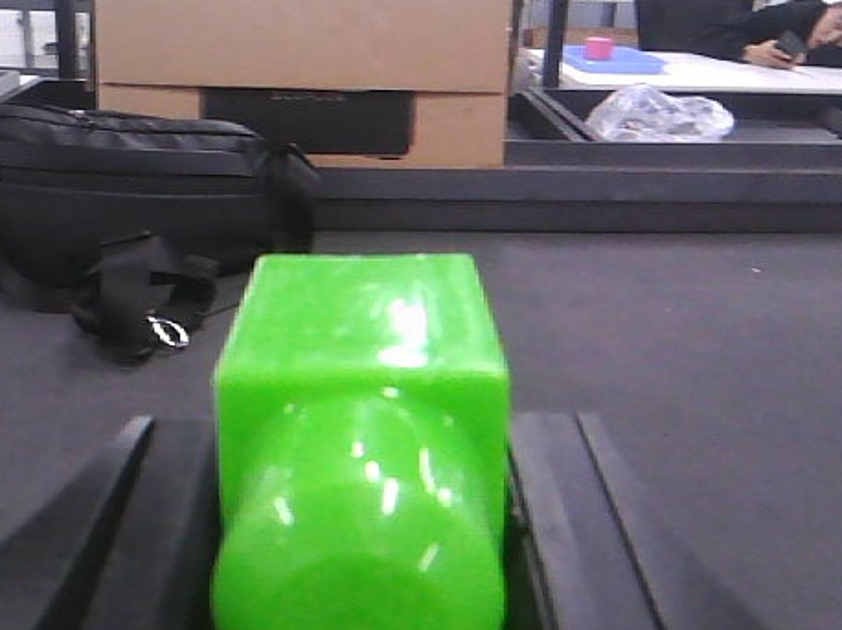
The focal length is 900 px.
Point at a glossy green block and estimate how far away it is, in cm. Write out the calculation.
Pixel: (363, 377)
Edges: (218, 475), (503, 477)
Size in pixels = √((503 - 218)² + (477 - 475)²) = 285 px
Actual size ≈ 2.8 cm
Distance from the camera = focal length · actual size / size in pixels = 900 · 2.8 / 285 = 8.8 cm
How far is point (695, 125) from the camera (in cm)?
172.1
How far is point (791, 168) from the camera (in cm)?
126.1
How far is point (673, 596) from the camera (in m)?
0.076
